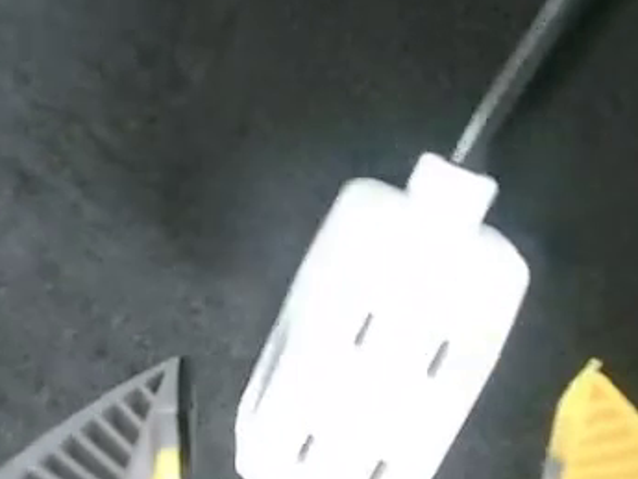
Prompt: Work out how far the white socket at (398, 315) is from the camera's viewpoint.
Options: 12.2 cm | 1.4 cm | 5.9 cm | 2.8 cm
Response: 12.2 cm

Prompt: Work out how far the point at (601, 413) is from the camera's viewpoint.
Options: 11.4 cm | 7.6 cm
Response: 11.4 cm

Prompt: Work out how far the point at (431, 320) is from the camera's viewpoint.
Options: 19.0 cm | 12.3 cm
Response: 12.3 cm

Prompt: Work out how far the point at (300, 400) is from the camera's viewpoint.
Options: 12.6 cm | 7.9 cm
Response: 12.6 cm

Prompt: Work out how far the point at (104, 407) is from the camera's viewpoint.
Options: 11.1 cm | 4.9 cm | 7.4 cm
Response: 11.1 cm

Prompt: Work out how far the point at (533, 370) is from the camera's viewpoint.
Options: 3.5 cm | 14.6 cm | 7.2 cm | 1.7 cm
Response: 14.6 cm

